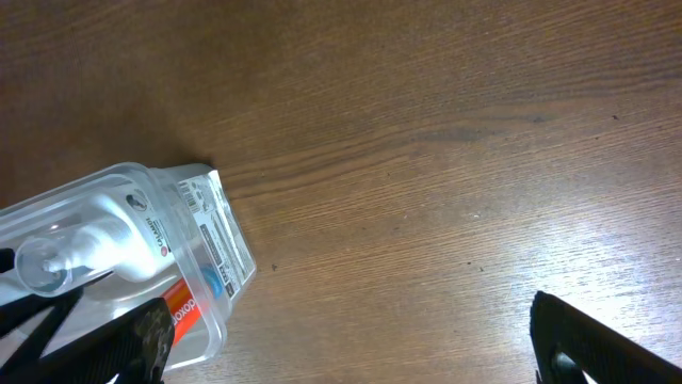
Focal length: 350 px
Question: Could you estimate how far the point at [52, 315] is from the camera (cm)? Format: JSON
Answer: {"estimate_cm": 20.6}

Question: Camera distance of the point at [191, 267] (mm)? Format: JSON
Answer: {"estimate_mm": 209}

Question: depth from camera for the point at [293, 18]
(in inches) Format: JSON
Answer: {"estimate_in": 10.3}

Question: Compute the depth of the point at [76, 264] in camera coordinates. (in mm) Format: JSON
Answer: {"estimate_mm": 172}

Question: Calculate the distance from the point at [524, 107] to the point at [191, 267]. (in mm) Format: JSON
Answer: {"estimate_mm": 255}

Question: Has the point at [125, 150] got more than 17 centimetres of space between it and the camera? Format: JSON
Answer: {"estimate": true}

